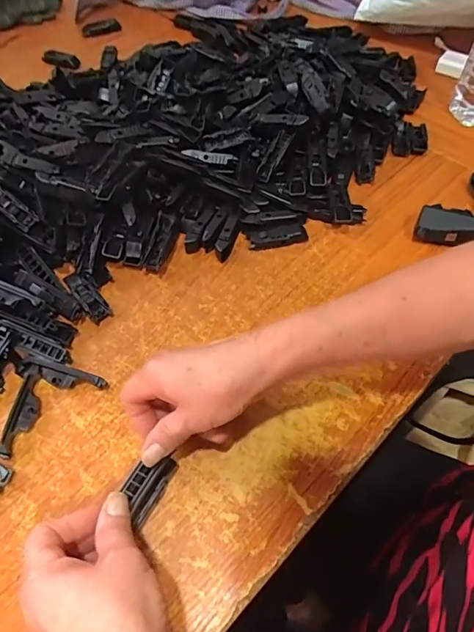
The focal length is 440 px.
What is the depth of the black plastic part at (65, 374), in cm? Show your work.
Edges: (22, 363), (106, 388)
Actual size: about 7.8 cm
Size in pixels = sqrt((106 - 22)^2 + (388 - 363)^2) = 88 px
Depth = focal length * actual size / size in pixels = 440 * 7.8 / 88 = 39.0 cm
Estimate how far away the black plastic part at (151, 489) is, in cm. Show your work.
Edges: (175, 460), (132, 527)
Actual size: about 6.1 cm
Size in pixels = sqrt((175 - 132)^2 + (527 - 460)^2) = 80 px
Depth = focal length * actual size / size in pixels = 440 * 6.1 / 80 = 33.5 cm
